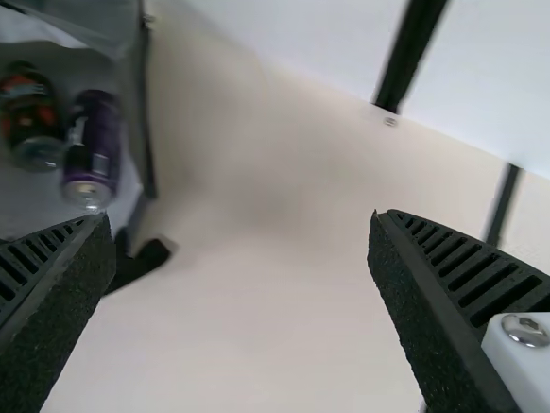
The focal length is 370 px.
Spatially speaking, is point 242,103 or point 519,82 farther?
point 242,103

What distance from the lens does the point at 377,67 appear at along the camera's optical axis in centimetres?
48.5

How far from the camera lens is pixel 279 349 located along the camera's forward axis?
371 mm

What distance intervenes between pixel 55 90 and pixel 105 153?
16.8 centimetres

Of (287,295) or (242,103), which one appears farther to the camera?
(242,103)

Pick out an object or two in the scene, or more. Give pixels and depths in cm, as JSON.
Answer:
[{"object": "bottle", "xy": [30, 113], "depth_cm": 42.3}, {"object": "can", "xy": [94, 152], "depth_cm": 40.5}, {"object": "black strap", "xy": [139, 259], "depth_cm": 39.5}]

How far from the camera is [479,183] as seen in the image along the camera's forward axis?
0.473 meters

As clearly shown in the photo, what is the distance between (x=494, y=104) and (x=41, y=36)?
469 mm

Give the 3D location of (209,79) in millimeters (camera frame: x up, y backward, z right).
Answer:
(189, -547, -98)

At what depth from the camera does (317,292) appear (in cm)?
40.0

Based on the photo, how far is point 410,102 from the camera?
50.0cm

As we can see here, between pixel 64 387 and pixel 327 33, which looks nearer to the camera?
pixel 64 387

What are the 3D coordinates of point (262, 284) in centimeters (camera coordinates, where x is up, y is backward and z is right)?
(-8.4, -40.2, -1.4)

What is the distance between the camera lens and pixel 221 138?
495 mm

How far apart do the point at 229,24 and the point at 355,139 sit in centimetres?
26.7

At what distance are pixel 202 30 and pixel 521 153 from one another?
1.644 feet

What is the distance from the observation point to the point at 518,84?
16.09 inches

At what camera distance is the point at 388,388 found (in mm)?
358
